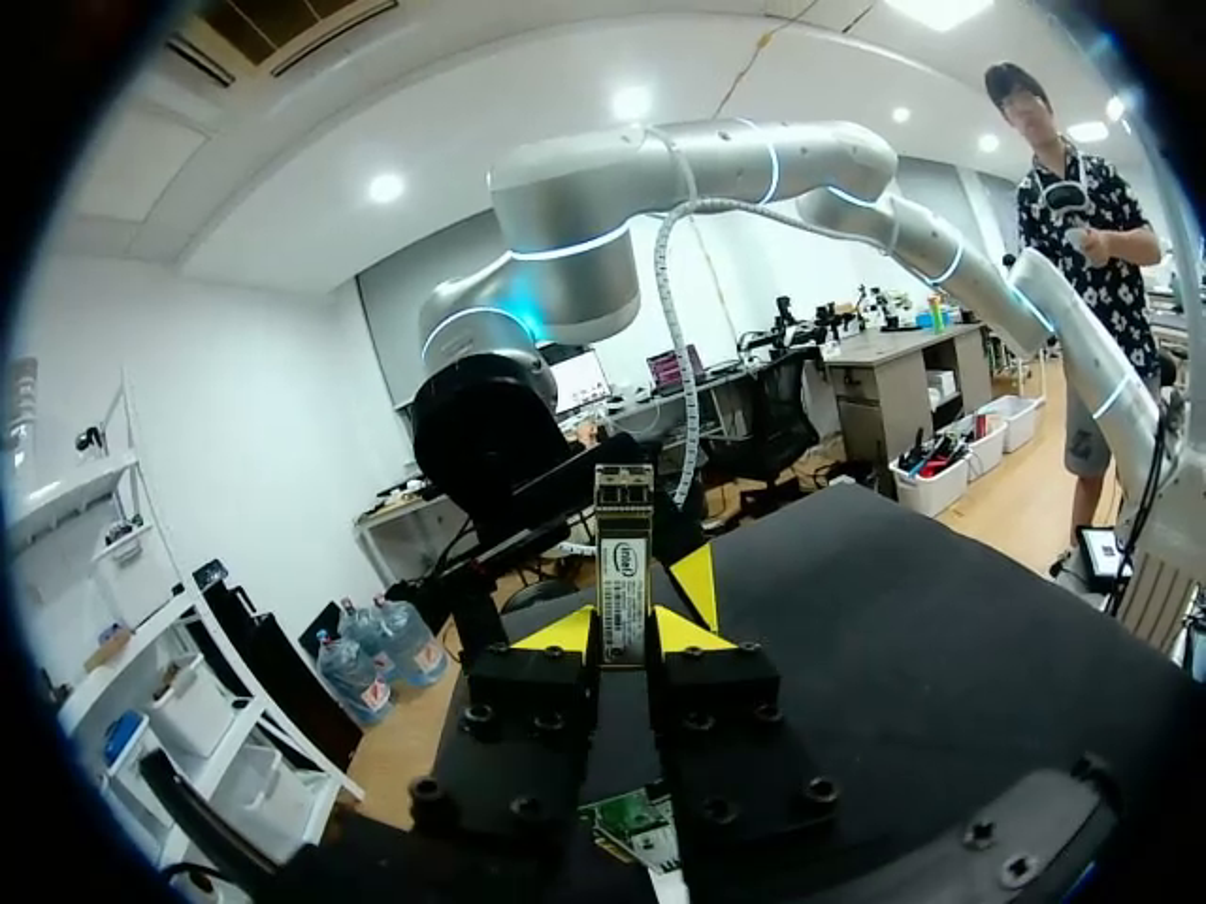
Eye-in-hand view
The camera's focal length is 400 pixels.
Report the depth value at the optical module. It may not be in the frame, in which case answer 'can't see it'.
11.3 centimetres
